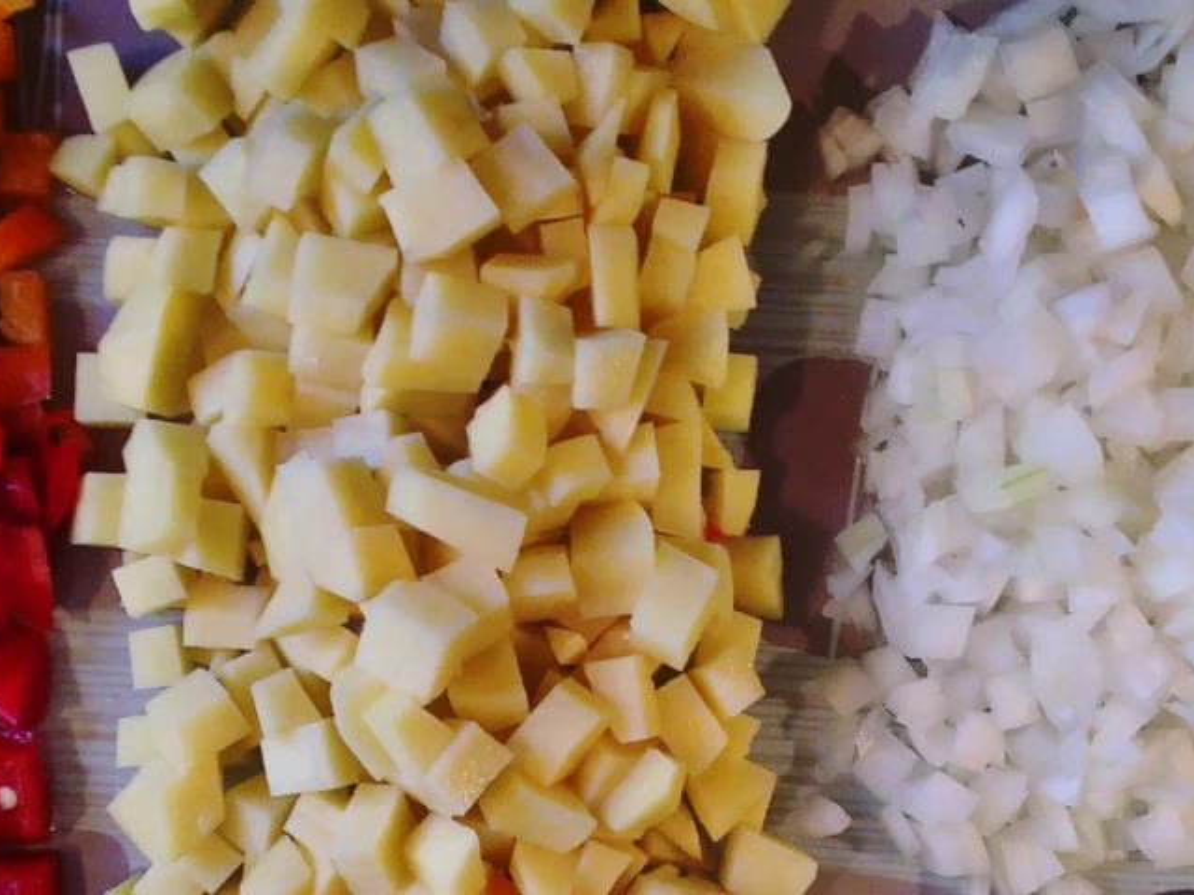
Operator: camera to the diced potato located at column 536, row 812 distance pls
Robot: about 180 mm
